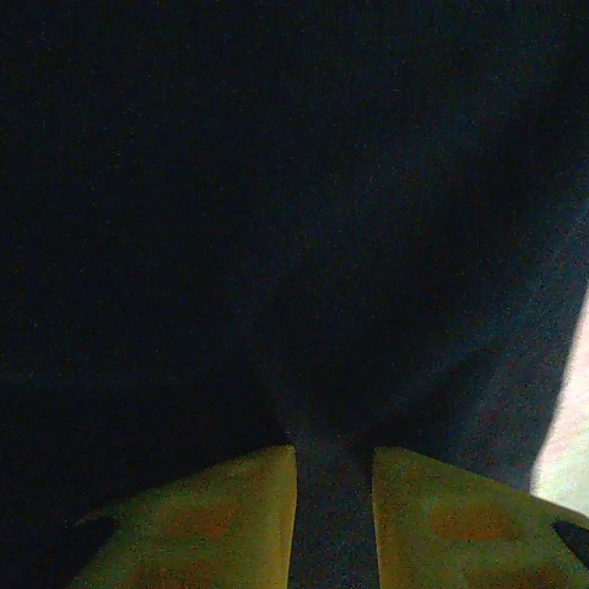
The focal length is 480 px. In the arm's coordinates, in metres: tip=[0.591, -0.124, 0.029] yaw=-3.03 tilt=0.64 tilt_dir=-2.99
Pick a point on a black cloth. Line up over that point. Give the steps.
Black cloth: pixel (247, 227)
Spot straight below the gripper: (296, 430)
Gap right in the image ~ -0.004 m
Gap up in the image ~ 0.045 m
Image right, in the arm's axes = (cos(yaw), sin(yaw)) = (cos(-3.03), sin(-3.03)) = (-0.994, -0.111)
Image up, in the arm's axes = (-sin(yaw), cos(yaw)) = (0.111, -0.994)
Move = gap right * image right + gap up * image up = -0.004 * (-0.994, -0.111) + 0.045 * (0.111, -0.994) = (0.009, -0.044) m
Target = tip + move = (0.591, -0.124) + (0.009, -0.044) = (0.600, -0.168) m
Distance to move = sqrt(0.009**2 + (-0.044)**2) = 0.045 m
Lined up already (within 0.02 m)? 0.045 >= 0.02, so no
